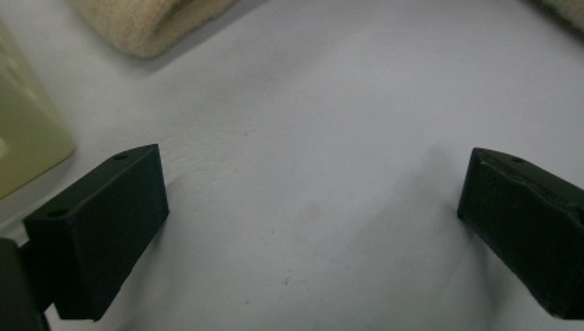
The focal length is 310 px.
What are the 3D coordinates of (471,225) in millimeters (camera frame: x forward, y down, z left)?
(88, 17, -51)

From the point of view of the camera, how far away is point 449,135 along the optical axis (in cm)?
11.0

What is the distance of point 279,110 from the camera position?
11.3cm

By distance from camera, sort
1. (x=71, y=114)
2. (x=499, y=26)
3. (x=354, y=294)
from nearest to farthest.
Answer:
(x=354, y=294) → (x=71, y=114) → (x=499, y=26)

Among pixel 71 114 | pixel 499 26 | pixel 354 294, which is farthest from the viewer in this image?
pixel 499 26

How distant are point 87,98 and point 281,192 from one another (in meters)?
0.080

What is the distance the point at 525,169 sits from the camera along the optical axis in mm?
70

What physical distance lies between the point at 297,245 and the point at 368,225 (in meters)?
0.023

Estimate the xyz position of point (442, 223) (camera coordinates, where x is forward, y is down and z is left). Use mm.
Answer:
(97, 18, -47)

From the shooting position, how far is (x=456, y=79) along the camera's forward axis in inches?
4.78

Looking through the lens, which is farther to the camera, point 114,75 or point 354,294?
point 114,75

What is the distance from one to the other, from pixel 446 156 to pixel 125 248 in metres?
0.100

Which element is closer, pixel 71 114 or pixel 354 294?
pixel 354 294

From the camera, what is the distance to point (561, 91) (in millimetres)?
120

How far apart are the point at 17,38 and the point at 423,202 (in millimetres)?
166

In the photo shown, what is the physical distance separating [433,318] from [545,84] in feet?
0.337

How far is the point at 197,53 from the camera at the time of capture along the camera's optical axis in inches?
4.86

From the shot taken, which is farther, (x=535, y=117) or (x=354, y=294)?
(x=535, y=117)

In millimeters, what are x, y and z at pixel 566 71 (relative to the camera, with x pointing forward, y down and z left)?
(125, -38, -111)

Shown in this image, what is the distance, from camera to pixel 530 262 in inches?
2.54

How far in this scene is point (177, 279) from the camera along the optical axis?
0.292ft

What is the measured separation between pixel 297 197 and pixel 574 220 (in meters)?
0.066

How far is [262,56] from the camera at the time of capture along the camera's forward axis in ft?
0.405
